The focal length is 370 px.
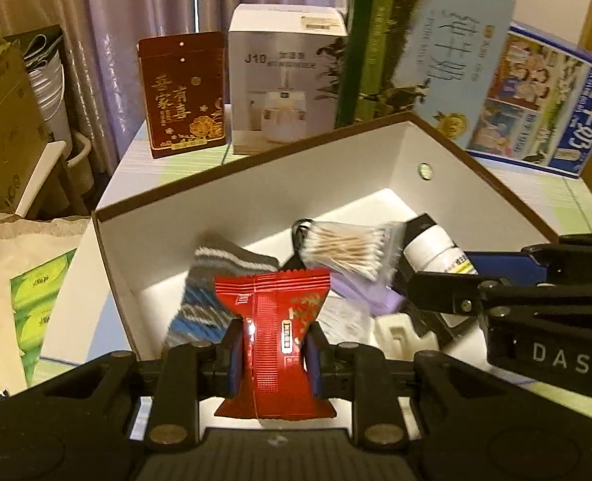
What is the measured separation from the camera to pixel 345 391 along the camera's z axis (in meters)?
0.097

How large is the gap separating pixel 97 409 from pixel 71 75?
5.048ft

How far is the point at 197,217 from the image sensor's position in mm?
318

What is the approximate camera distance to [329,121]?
45.8 centimetres

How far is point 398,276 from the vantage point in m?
0.335

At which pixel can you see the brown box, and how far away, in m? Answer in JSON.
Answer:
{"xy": [474, 163], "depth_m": 0.335}

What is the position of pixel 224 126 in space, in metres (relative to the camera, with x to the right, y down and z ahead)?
(-0.097, -0.156, 0.482)

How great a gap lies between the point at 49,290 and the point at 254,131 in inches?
17.01

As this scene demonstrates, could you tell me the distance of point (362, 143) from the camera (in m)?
0.373

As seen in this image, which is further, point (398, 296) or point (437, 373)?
point (398, 296)

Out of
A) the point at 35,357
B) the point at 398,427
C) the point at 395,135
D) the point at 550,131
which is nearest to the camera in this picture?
the point at 398,427

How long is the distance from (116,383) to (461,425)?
0.250 ft

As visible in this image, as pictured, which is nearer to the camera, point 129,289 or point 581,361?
point 581,361

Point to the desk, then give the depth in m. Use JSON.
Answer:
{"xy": [583, 202], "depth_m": 0.500}

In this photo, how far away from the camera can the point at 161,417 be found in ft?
0.211

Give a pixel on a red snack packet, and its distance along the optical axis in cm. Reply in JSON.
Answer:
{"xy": [272, 320], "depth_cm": 14.1}

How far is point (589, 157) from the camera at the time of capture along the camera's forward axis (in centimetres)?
50.1

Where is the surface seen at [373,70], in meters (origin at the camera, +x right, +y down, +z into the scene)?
(0.094, -0.201, 0.399)

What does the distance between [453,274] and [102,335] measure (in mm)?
308

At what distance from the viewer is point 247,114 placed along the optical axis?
0.444 m

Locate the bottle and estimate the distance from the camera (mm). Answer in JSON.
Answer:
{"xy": [432, 249], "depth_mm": 172}
